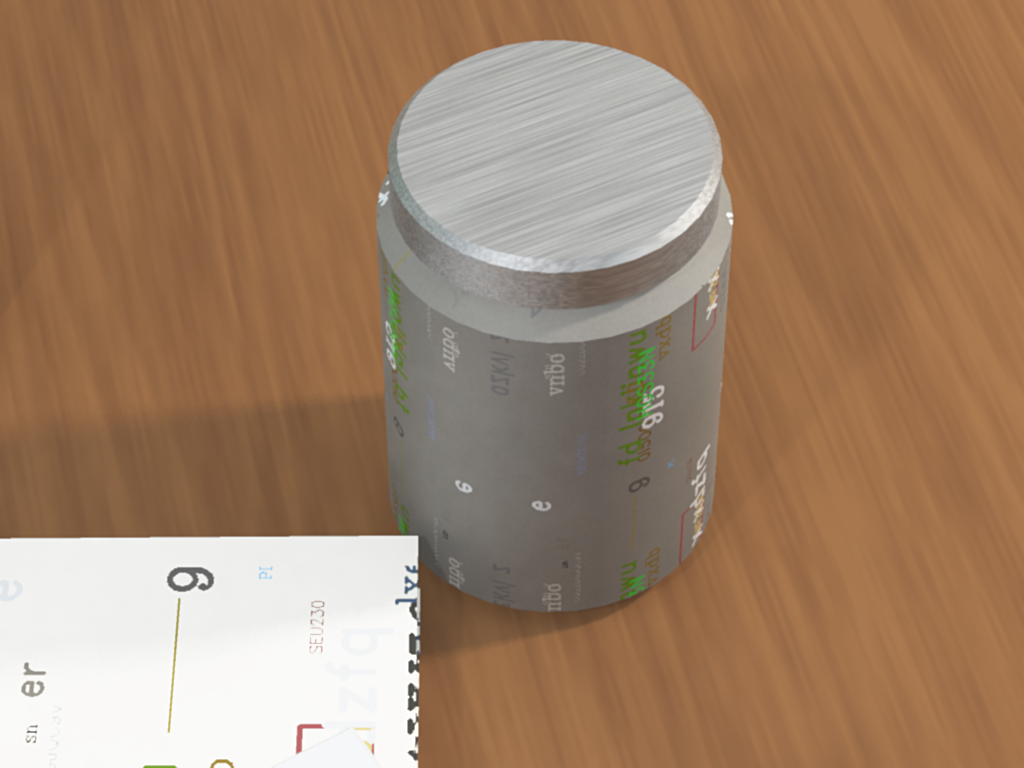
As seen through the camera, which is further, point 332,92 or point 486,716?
point 332,92

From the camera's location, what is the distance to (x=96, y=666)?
70.9cm

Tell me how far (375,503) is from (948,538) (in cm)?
13.8

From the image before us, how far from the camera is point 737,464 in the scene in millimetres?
776

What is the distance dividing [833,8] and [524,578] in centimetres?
23.6

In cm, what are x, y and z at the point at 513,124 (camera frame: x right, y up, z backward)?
(0.0, 5.6, -68.5)

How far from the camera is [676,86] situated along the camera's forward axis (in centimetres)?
69.3

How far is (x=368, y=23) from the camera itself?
2.904 feet

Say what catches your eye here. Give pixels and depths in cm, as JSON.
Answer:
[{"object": "jar", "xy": [553, 322], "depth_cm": 66.9}]

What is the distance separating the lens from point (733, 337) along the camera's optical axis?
80.4 centimetres

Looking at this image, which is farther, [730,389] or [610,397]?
[730,389]

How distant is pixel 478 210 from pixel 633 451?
71 mm

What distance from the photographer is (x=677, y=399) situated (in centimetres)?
69.9

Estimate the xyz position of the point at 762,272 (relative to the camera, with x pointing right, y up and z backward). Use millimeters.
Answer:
(65, 29, -820)

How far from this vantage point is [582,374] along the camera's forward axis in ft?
2.222

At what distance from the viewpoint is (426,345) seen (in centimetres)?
68.7

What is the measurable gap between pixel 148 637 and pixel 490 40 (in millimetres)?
238

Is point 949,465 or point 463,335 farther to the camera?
point 949,465
